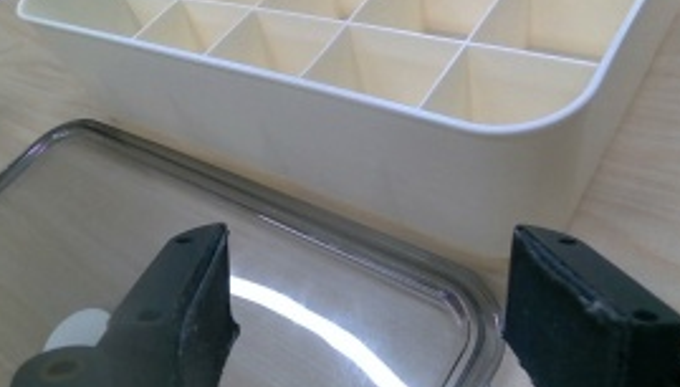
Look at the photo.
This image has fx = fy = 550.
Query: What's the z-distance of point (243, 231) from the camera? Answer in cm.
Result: 25.0
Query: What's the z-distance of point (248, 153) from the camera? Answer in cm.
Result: 24.7
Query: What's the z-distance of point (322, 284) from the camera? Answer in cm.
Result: 22.1
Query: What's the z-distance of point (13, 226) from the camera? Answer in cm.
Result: 29.6
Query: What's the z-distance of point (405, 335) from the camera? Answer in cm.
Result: 19.9
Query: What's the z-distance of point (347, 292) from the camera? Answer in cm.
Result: 21.6
